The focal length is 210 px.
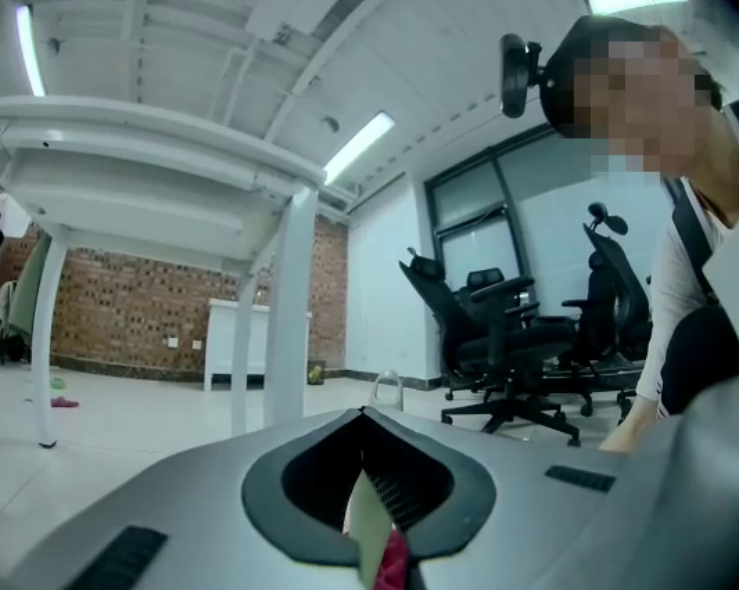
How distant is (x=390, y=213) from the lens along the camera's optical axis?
2702 millimetres

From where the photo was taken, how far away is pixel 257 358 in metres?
1.68

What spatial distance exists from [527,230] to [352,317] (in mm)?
2317

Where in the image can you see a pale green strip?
[363, 510]

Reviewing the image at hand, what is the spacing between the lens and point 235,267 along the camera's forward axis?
2.227 ft

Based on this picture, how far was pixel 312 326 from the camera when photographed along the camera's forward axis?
2.63 m

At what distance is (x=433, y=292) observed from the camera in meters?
1.11

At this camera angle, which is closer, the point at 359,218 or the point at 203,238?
the point at 203,238

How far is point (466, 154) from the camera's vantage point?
2187 millimetres

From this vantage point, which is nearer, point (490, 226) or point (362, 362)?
point (490, 226)

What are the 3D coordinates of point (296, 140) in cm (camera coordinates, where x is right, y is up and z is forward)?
(-87.3, 191.3, 216.9)

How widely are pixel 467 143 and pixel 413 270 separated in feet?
6.62

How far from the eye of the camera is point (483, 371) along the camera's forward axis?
0.79 metres

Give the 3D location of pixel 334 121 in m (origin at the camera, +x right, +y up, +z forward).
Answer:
(-0.314, 1.702, 1.704)

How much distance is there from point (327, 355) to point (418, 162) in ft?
9.00

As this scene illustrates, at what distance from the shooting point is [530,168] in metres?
1.73

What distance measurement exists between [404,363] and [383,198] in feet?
7.32
